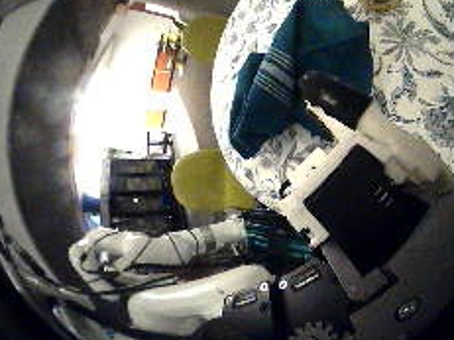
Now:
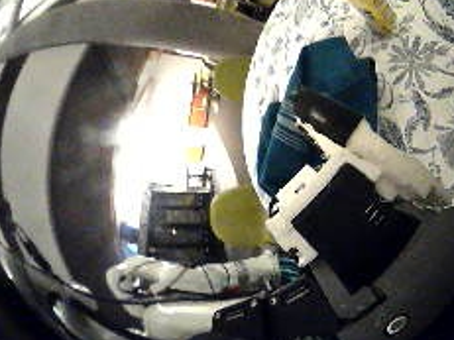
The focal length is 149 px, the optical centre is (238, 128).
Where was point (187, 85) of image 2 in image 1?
[152, 46]
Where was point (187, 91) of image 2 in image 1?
[152, 52]
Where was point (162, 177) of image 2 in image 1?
[122, 144]
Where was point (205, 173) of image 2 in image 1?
[166, 139]
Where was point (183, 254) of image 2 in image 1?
[145, 222]
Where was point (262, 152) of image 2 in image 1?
[237, 104]
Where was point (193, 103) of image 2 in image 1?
[157, 65]
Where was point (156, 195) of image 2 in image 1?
[116, 162]
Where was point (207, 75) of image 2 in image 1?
[175, 36]
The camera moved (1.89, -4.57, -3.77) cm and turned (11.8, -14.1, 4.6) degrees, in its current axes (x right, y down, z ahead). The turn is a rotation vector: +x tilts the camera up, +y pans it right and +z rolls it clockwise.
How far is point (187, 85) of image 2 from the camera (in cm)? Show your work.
Same point in image 1: (152, 46)
Lens distortion: too large to triangulate
Depth ≈ 542.3 cm
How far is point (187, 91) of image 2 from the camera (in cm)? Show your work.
Same point in image 1: (152, 52)
Lens distortion: too large to triangulate
Depth ≈ 541.1 cm
